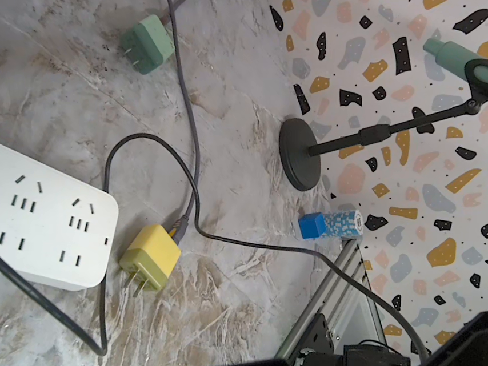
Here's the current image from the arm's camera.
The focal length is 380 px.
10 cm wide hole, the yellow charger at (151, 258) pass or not Yep
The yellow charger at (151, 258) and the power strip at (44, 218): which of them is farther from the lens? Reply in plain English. Ranking the yellow charger at (151, 258) and the power strip at (44, 218) by depth, the farther comes out as the yellow charger.
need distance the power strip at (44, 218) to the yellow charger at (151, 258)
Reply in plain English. The straight-line distance between the power strip at (44, 218) and the yellow charger at (151, 258) is 0.100 m.
